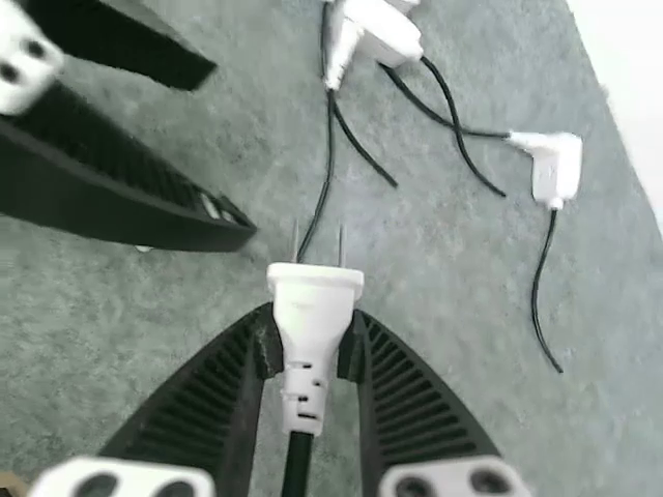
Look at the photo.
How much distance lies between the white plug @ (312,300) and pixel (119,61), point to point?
Around 3.6 inches.
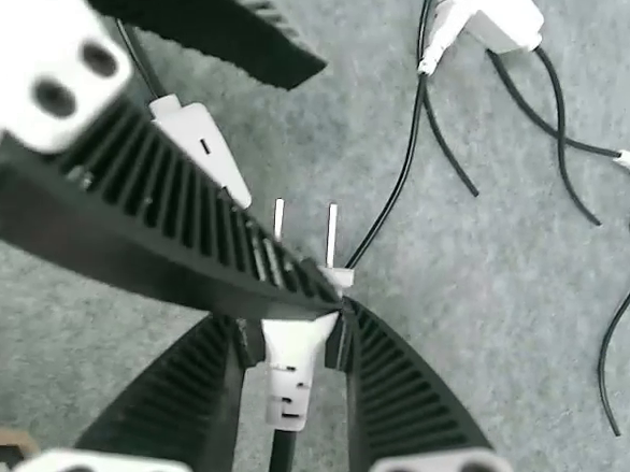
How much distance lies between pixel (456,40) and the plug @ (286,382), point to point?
Around 8.9 inches.
